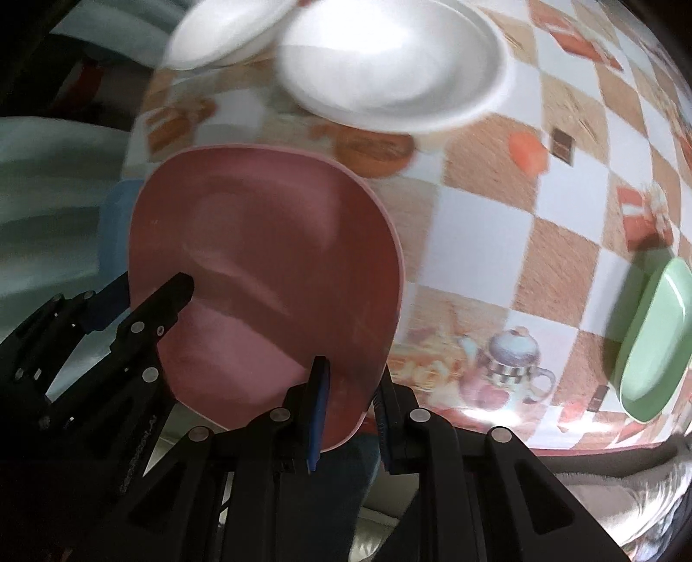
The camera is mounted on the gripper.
Q1. What's the length of the vector from the surface at (448, 372) to the surface at (503, 279), in cm? Reply in plain English.
A1. Around 9.0 cm, point to point.

Q2. What is the distance between the camera and the checkered tablecloth seen at (519, 182), in cm? Reply in plain English.
A2. Maybe 16.9 cm.

Q3. How much extra distance from the camera does the surface at (182, 99) have compared with the surface at (485, 450), in cm? Reply in plain English.
A3. 14.5 cm behind.

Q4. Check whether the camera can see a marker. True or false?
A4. False.

